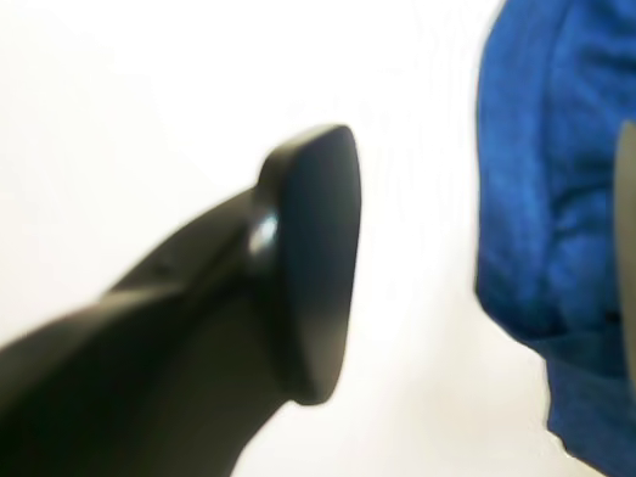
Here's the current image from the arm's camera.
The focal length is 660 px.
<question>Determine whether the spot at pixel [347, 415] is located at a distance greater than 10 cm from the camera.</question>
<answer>Yep.</answer>
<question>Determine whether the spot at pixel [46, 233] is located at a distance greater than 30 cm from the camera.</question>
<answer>Yep.</answer>
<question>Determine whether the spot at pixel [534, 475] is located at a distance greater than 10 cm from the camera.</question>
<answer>Yep.</answer>
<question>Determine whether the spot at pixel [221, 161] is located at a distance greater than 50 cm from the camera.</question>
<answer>Nope.</answer>
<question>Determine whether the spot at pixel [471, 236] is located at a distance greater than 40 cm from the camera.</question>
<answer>Nope.</answer>
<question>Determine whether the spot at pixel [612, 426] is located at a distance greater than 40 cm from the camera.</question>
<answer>Nope.</answer>
